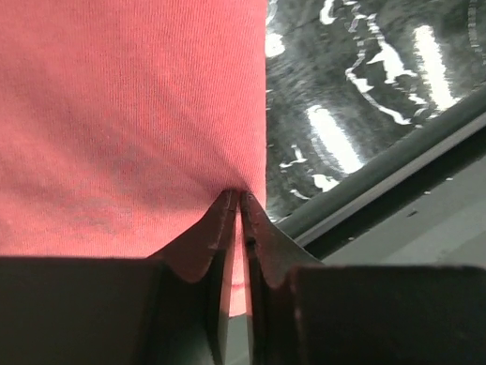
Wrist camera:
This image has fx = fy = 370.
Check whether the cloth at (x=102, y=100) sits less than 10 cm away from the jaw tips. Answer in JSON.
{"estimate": true}
